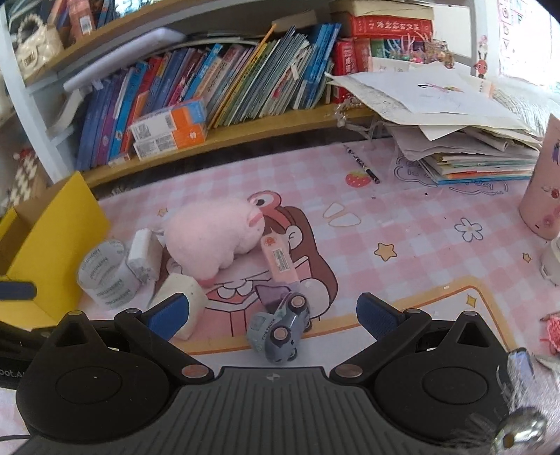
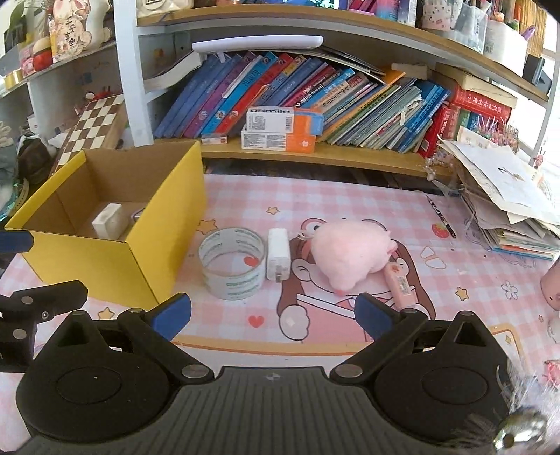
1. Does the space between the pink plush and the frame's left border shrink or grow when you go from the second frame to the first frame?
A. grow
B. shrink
B
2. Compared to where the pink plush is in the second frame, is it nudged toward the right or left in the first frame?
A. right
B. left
B
